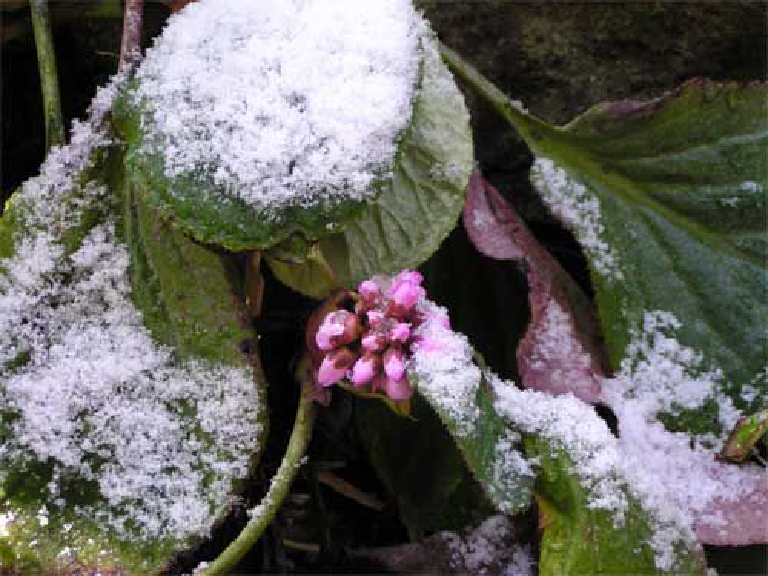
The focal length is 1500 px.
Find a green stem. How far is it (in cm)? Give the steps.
Location: (493, 96)
Endpoints: (440, 48), (550, 131)
Size in the image = √((550 - 440)² + (131 - 48)²) = 138 px
Actual size ≈ 4.6 cm
Depth = focal length × actual size / size in the image = 1500 × 4.6 / 138 = 50.0 cm
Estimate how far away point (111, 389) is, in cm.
42.7
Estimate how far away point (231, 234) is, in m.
0.39
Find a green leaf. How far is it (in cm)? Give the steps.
Location: (208, 198)
Endpoints: (115, 125), (337, 229)
Size in the image = √((337 - 115)² + (229 - 125)²) = 245 px
Actual size ≈ 6.4 cm
Depth = focal length × actual size / size in the image = 1500 × 6.4 / 245 = 39.2 cm
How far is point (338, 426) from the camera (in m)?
0.49
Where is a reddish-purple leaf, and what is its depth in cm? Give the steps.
Location: (550, 301)
Endpoints: (476, 172), (593, 403)
Size in the image = √((593 - 476)² + (403 - 172)²) = 259 px
Actual size ≈ 8.0 cm
Depth = focal length × actual size / size in the image = 1500 × 8.0 / 259 = 46.3 cm
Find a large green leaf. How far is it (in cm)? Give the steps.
Location: (403, 198)
Endpoints: (326, 294), (464, 106)
Size in the image = √((464 - 326)² + (294 - 106)²) = 233 px
Actual size ≈ 7.1 cm
Depth = focal length × actual size / size in the image = 1500 × 7.1 / 233 = 45.7 cm
